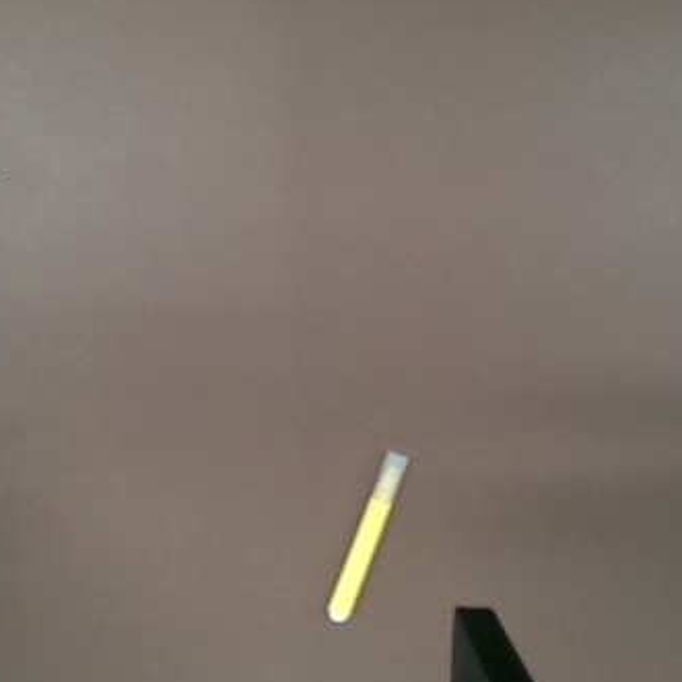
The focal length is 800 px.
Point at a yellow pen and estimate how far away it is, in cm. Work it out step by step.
Pixel: (363, 549)
Endpoints: (335, 621), (399, 453)
Span in the image = sqrt((399 - 335)^2 + (621 - 453)^2) = 180 px
Physical span ≈ 13.3 cm
Depth = focal length * physical span / span in the image = 800 * 13.3 / 180 = 59.1 cm
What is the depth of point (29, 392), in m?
0.58
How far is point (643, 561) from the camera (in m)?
0.56
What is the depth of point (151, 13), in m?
0.55
